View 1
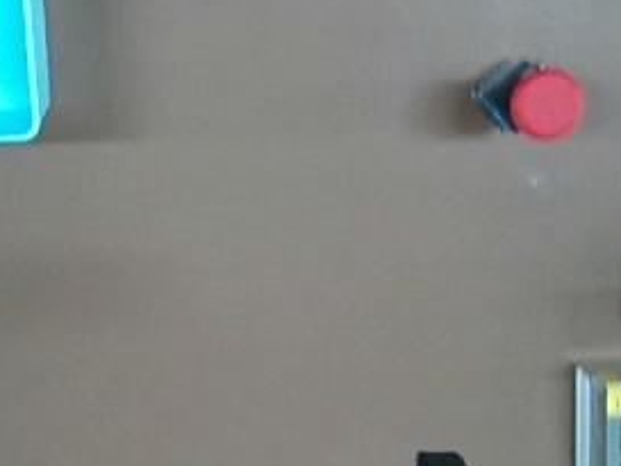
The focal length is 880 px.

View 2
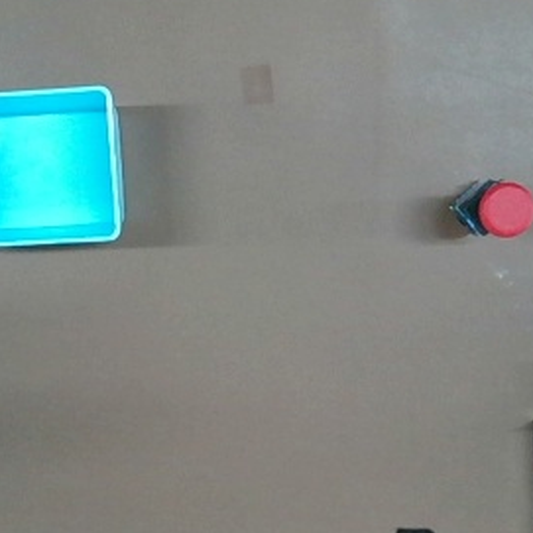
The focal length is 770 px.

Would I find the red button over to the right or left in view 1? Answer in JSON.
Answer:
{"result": "right"}
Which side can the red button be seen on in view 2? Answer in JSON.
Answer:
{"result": "right"}
